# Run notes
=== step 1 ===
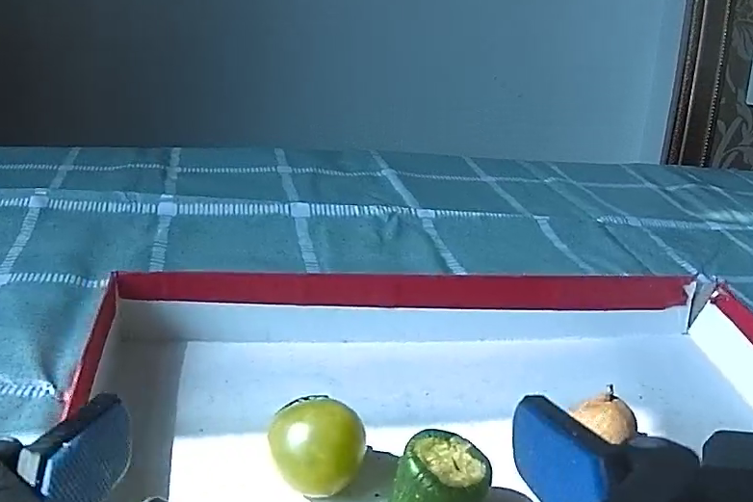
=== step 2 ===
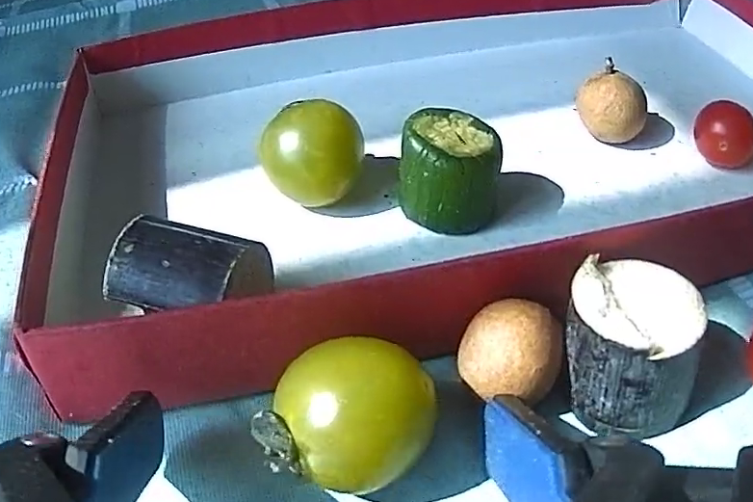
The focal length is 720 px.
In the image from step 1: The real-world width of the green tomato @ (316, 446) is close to 35 millimeters.
